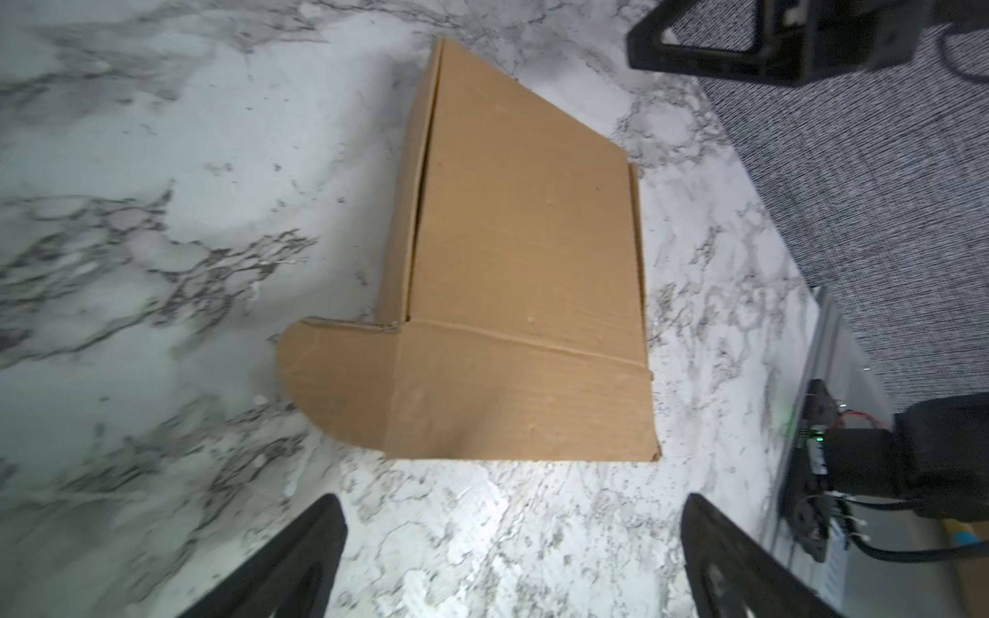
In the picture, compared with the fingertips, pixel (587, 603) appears lower.
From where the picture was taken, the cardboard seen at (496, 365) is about 5.9 in away.
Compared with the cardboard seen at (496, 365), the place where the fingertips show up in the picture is lower.
